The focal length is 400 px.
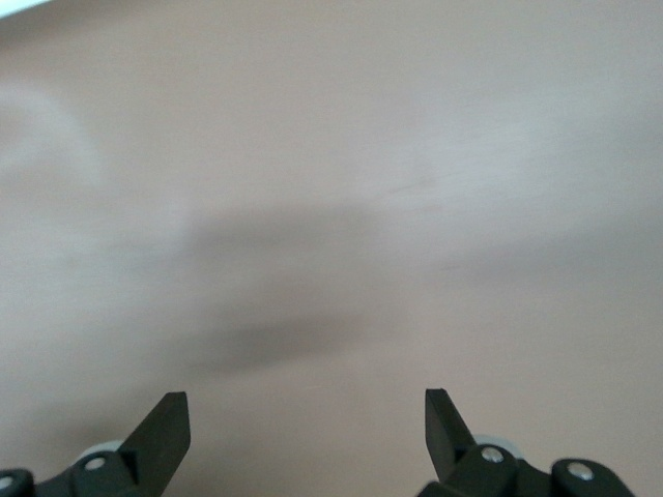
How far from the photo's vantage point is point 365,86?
12.69 inches

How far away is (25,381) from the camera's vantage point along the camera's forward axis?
36.9 centimetres

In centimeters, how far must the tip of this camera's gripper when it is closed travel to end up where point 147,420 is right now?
6.2

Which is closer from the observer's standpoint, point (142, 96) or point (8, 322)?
point (142, 96)

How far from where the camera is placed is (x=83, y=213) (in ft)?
1.138

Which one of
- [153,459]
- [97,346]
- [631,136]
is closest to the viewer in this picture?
[153,459]

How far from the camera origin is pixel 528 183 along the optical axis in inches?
12.85

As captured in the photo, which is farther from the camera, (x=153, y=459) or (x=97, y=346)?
(x=97, y=346)

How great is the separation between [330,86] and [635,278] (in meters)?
0.299

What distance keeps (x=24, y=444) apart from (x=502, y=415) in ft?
1.463

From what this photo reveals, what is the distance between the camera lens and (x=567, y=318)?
1.115 feet

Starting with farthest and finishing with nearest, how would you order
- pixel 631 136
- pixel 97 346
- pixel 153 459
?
pixel 97 346 → pixel 631 136 → pixel 153 459

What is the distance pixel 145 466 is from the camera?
0.116 meters

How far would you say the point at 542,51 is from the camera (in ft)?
1.025

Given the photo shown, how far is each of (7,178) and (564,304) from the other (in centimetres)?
49.2

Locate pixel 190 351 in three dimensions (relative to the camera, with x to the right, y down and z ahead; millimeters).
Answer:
(-129, 91, 359)

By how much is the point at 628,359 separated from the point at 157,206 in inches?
16.77

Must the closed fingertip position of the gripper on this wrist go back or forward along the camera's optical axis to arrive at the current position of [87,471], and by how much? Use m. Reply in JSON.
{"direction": "back", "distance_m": 0.064}

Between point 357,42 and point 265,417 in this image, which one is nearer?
point 357,42

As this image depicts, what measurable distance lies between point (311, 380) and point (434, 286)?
137mm

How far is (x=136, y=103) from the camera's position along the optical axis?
33.2cm

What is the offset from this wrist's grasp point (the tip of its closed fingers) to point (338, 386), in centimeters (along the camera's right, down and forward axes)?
(1.4, 6.2, 19.3)

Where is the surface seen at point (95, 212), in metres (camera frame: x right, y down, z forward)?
(-0.207, -0.033, 0.346)

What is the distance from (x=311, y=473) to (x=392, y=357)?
13.6 cm

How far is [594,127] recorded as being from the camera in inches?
12.53

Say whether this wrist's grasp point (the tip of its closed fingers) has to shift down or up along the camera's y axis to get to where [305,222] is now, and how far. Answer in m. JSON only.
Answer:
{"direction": "up", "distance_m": 0.083}

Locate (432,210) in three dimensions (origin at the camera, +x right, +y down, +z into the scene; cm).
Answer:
(8.2, -3.3, 33.3)
